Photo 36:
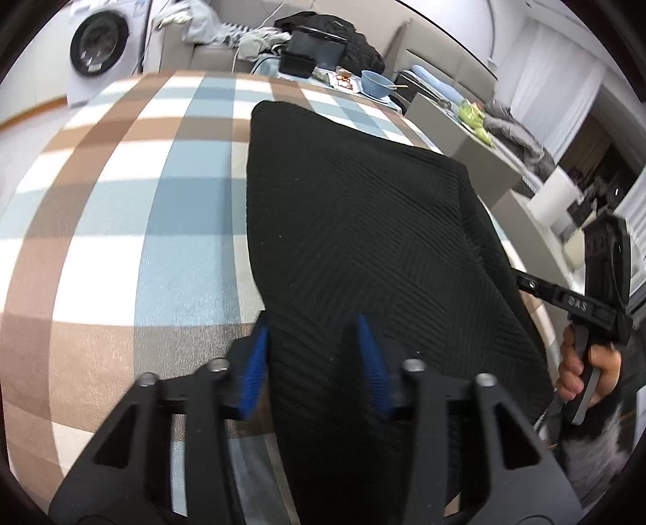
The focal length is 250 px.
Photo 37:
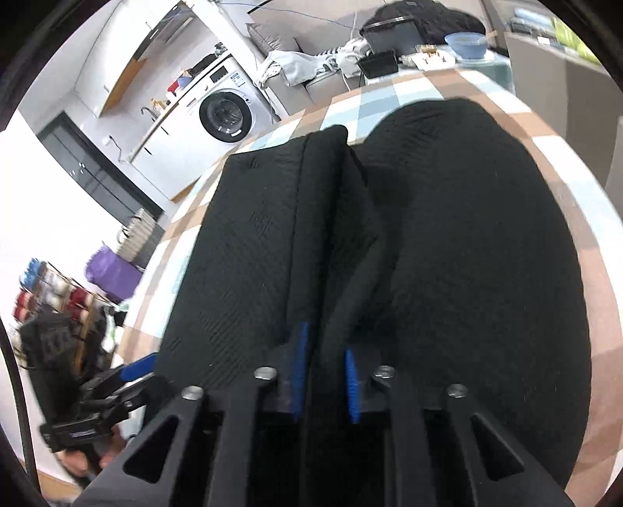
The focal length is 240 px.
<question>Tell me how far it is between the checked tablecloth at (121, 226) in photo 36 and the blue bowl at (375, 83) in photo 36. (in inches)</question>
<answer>43.5 inches.</answer>
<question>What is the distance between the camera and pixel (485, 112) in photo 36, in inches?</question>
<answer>72.2 inches.</answer>
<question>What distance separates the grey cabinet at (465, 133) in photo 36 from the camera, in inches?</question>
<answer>24.1 inches.</answer>
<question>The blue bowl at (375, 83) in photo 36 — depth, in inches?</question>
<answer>34.4 inches.</answer>
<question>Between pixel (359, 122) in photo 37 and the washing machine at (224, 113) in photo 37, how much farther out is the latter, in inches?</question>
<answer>48.4 inches.</answer>
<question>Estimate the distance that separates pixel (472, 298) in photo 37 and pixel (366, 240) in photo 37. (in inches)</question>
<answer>2.6 inches.</answer>
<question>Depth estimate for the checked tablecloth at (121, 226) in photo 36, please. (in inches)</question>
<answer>5.5 inches.</answer>
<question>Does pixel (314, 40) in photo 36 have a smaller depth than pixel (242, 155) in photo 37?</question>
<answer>No.</answer>
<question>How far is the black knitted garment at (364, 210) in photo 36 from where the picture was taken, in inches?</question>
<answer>8.1 inches.</answer>
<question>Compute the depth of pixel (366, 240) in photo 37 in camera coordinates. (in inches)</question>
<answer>5.2 inches.</answer>
